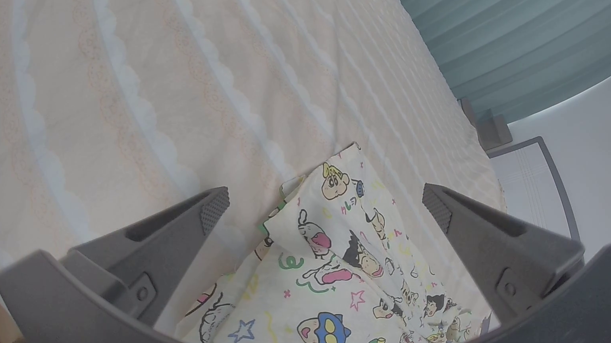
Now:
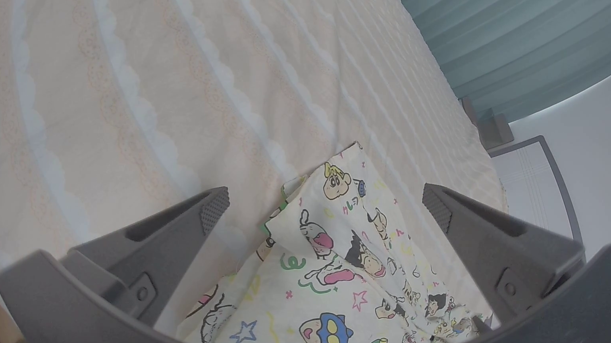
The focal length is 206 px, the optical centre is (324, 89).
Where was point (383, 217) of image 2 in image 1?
[381, 217]
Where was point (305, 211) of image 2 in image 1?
[304, 211]
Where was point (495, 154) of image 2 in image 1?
[493, 155]
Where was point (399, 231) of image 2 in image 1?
[397, 232]
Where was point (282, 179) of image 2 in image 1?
[280, 179]
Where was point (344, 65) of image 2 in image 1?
[343, 65]
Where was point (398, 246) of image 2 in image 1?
[396, 246]
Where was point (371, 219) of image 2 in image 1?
[369, 220]
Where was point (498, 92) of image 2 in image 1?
[497, 93]
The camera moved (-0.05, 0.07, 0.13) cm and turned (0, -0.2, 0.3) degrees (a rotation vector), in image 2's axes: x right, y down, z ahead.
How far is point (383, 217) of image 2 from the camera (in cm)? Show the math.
Same point in image 1: (381, 217)
Lens distortion: too large to triangulate
Depth by eye ≈ 23.7 cm
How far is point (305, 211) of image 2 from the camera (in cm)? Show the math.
Same point in image 1: (304, 211)
Lens distortion: too large to triangulate
Depth by eye ≈ 15.8 cm
